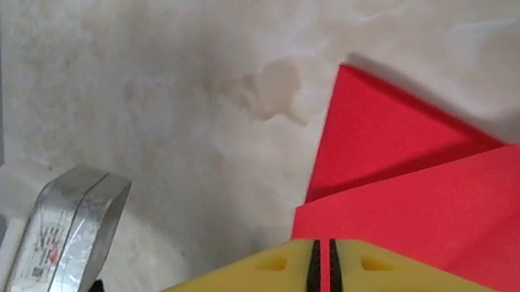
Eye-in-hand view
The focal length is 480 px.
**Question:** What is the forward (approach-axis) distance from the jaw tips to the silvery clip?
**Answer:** 5.8cm

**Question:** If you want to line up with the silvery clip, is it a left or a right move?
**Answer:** left

